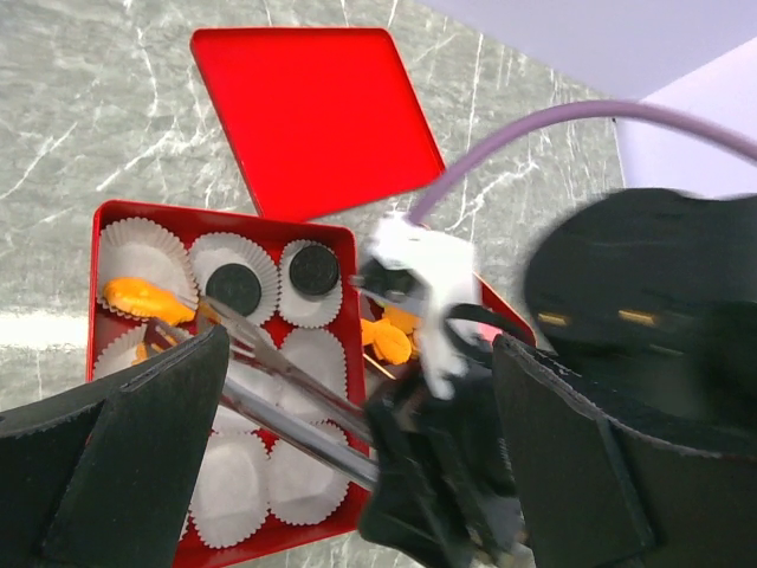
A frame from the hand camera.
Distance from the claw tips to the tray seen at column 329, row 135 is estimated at 0.390 m.
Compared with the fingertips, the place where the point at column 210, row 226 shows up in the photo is higher.
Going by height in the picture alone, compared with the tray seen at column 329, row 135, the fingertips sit lower.
